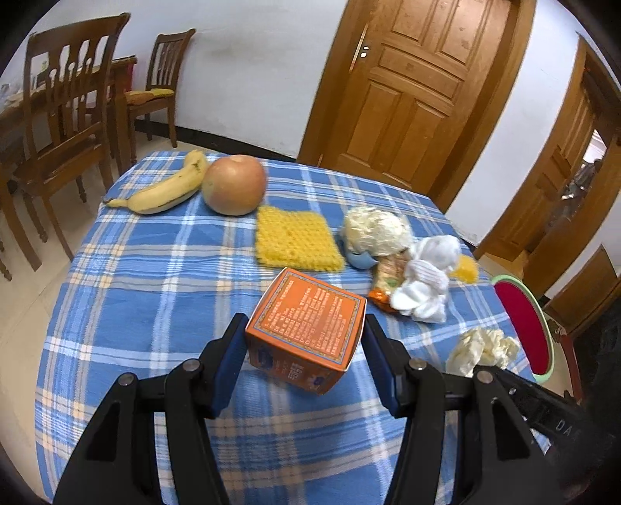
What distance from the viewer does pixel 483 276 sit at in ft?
1.048

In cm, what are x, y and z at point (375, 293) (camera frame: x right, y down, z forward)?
(6.3, 3.4, 21.2)

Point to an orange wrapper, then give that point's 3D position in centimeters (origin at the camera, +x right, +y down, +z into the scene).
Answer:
[382,280], at (7.1, 2.2, 21.7)

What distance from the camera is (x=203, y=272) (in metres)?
0.191

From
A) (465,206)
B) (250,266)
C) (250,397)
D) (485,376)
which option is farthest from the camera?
(465,206)

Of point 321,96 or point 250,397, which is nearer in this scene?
point 250,397

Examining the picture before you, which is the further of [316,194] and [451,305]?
[316,194]

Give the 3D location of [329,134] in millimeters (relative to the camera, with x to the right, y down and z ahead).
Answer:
(145, -804, 1423)

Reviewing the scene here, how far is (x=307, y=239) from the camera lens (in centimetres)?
23.1

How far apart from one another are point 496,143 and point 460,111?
309 mm

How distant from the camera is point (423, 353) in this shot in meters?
0.193

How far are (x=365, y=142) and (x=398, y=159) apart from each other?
237 millimetres

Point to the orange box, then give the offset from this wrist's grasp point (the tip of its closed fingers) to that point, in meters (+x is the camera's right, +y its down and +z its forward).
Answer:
(307, 330), offset (0.000, -0.003, -0.031)

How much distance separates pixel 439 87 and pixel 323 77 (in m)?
0.701

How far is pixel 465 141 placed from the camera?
40.61 inches

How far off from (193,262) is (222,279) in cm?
3.2

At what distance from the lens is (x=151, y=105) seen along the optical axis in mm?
1011

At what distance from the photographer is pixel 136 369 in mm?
120

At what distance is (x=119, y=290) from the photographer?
0.500 ft
